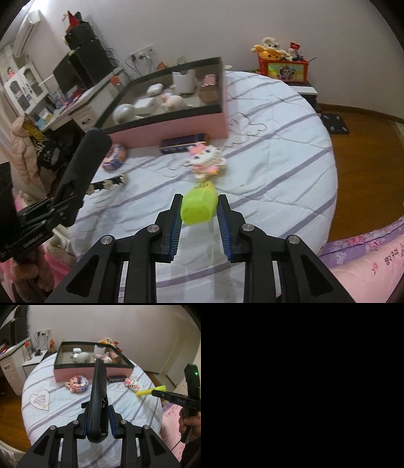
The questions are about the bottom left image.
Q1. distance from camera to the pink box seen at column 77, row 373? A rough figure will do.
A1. about 22cm

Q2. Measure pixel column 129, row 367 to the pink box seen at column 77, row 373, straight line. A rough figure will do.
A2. about 19cm

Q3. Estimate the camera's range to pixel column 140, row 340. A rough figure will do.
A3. about 124cm

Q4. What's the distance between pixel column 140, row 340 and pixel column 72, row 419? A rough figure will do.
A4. about 179cm

